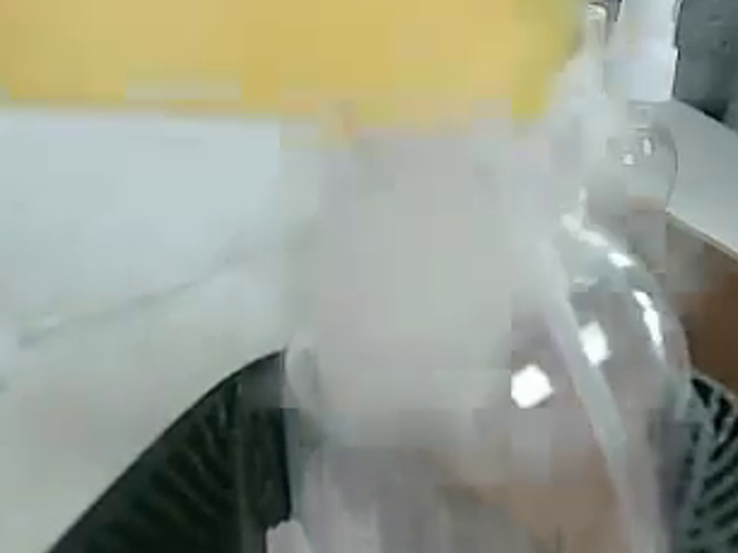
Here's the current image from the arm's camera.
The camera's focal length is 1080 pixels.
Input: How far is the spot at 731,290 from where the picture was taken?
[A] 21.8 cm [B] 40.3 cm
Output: B
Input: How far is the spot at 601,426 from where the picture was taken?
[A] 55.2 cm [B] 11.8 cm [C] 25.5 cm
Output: B
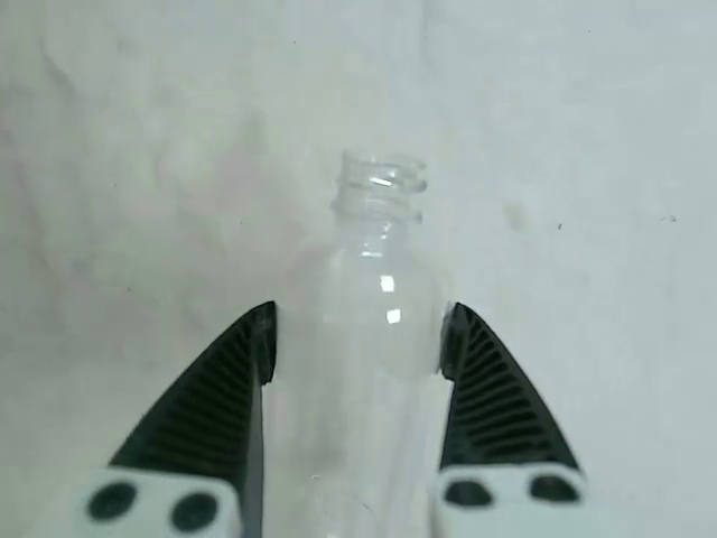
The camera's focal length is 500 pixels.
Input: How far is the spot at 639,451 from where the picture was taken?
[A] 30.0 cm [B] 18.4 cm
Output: B
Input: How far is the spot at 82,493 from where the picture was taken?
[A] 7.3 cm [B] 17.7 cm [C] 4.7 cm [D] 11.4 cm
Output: A
